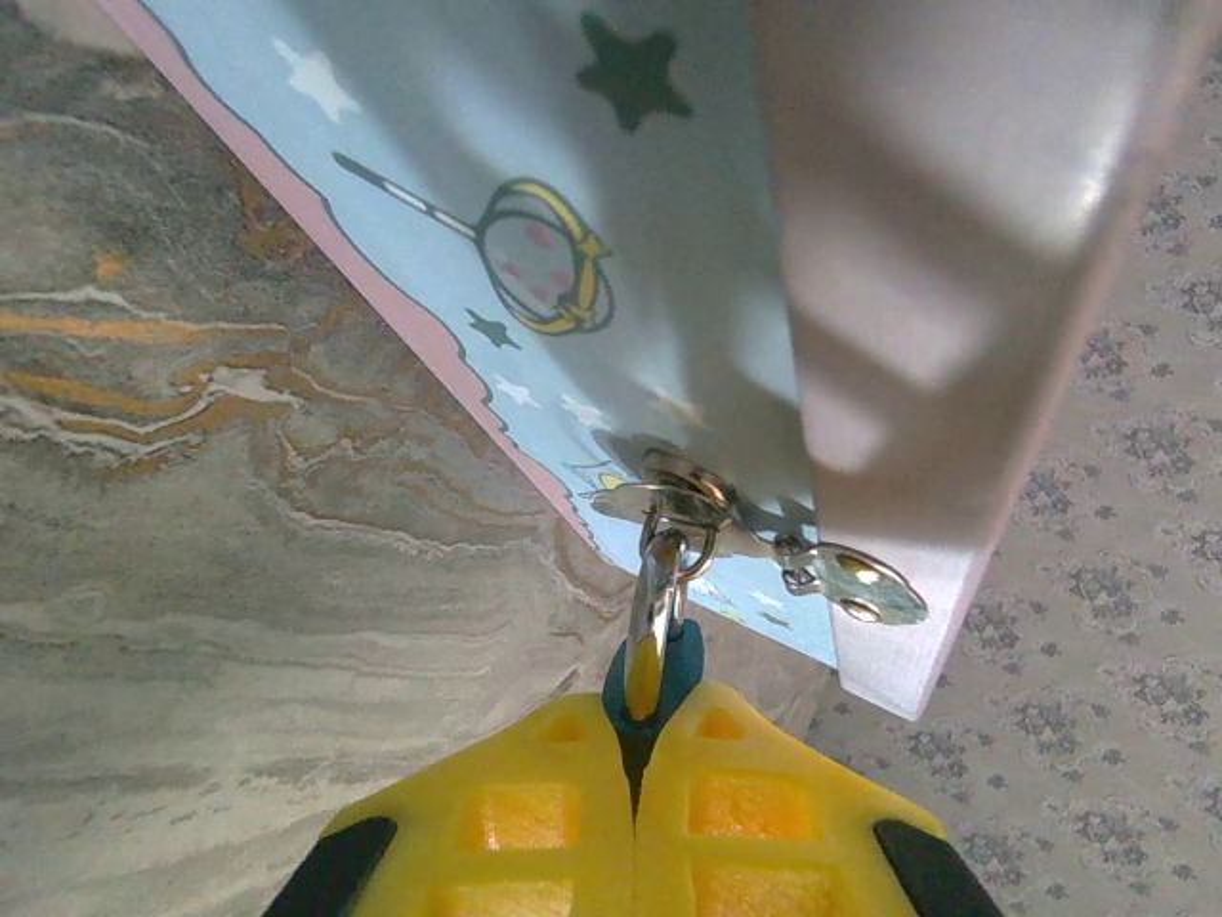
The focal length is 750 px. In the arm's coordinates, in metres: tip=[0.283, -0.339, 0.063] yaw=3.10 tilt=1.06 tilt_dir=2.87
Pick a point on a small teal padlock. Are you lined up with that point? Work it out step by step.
Small teal padlock: at (659, 669)
Where the gripper would land if lowered straight down: (369, 602)
Error right in the picture ~ 0.005 m
Error up in the picture ~ 0.010 m, ignoring height (the point only appears below the landing spot because of the viewpoint)
Picture right, in the arm's axes = (cos(yaw), sin(yaw)) = (cos(3.10), sin(3.10)) = (-0.999, 0.042)
Picture up, in the arm's axes = (-sin(yaw), cos(yaw)) = (-0.042, -0.999)
Move = error right * picture right + error up * picture up = 0.005 * (-0.999, 0.042) + 0.010 * (-0.042, -0.999) = (-0.005, -0.010) m
New position = tip + move = (0.283, -0.339) + (-0.005, -0.010) = (0.278, -0.349) m
Length of the move = sqrt((-0.005)**2 + (-0.010)**2) = 0.011 m
Lined up (within 0.02 m)? 0.011 < 0.02, so yes
